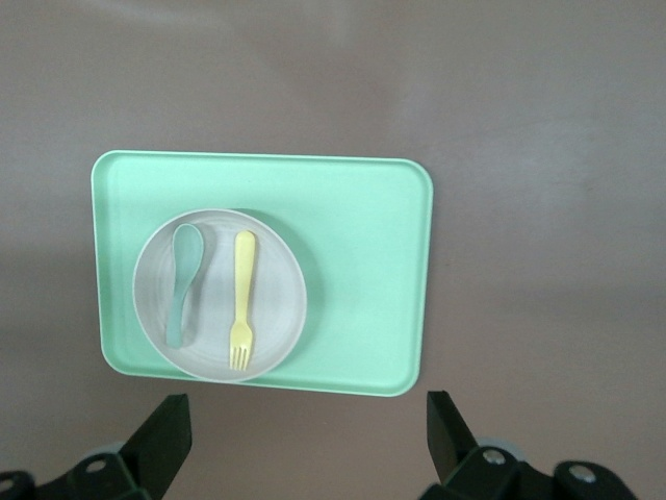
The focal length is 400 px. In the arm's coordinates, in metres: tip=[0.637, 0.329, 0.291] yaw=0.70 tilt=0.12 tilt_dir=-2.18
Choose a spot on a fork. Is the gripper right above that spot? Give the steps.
Fork: at (241, 338)
Going straight down, the gripper lands at: (354, 266)
Error right in the image ~ -0.131 m
Error up in the image ~ -0.082 m
Image right, in the arm's axes = (cos(yaw), sin(yaw)) = (cos(0.70), sin(0.70)) = (0.765, 0.644)
Image up, in the arm's axes = (-sin(yaw), cos(yaw)) = (-0.644, 0.765)
Move = error right * image right + error up * image up = -0.131 * (0.765, 0.644) + (-0.082) * (-0.644, 0.765) = (-0.047, -0.147) m
New position = tip + move = (0.637, 0.329) + (-0.047, -0.147) = (0.590, 0.182) m
Distance to move = sqrt((-0.047)**2 + (-0.147)**2) = 0.154 m
Lined up (within 0.02 m)? 0.154 >= 0.02, so no
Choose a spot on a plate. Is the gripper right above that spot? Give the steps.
Plate: at (278, 299)
Going straight down, the gripper lands at: (354, 266)
Error right in the image ~ -0.087 m
Error up in the image ~ -0.038 m
Image right, in the arm's axes = (cos(yaw), sin(yaw)) = (cos(0.70), sin(0.70)) = (0.765, 0.644)
Image up, in the arm's axes = (-sin(yaw), cos(yaw)) = (-0.644, 0.765)
Move = error right * image right + error up * image up = -0.087 * (0.765, 0.644) + (-0.038) * (-0.644, 0.765) = (-0.042, -0.085) m
New position = tip + move = (0.637, 0.329) + (-0.042, -0.085) = (0.595, 0.244) m
Distance to move = sqrt((-0.042)**2 + (-0.085)**2) = 0.095 m
Lined up (within 0.02 m)? 0.095 >= 0.02, so no
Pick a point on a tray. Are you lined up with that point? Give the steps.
Tray: at (352, 216)
Going straight down, the gripper lands at: (354, 266)
Error right in the image ~ -0.003 m
Error up in the image ~ 0.056 m
Image right, in the arm's axes = (cos(yaw), sin(yaw)) = (cos(0.70), sin(0.70)) = (0.765, 0.644)
Image up, in the arm's axes = (-sin(yaw), cos(yaw)) = (-0.644, 0.765)
Move = error right * image right + error up * image up = -0.003 * (0.765, 0.644) + 0.056 * (-0.644, 0.765) = (-0.038, 0.041) m
New position = tip + move = (0.637, 0.329) + (-0.038, 0.041) = (0.599, 0.370) m
Distance to move = sqrt((-0.038)**2 + 0.041**2) = 0.056 m
Lined up (within 0.02 m)? 0.056 >= 0.02, so no
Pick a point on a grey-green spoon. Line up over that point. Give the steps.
Grey-green spoon: at (188, 240)
Going straight down, the gripper lands at: (354, 266)
Error right in the image ~ -0.180 m
Error up in the image ~ 0.033 m
Image right, in the arm's axes = (cos(yaw), sin(yaw)) = (cos(0.70), sin(0.70)) = (0.765, 0.644)
Image up, in the arm's axes = (-sin(yaw), cos(yaw)) = (-0.644, 0.765)
Move = error right * image right + error up * image up = -0.180 * (0.765, 0.644) + 0.033 * (-0.644, 0.765) = (-0.159, -0.091) m
New position = tip + move = (0.637, 0.329) + (-0.159, -0.091) = (0.478, 0.238) m
Distance to move = sqrt((-0.159)**2 + (-0.091)**2) = 0.183 m
Already lined up (within 0.02 m)? 0.183 >= 0.02, so no
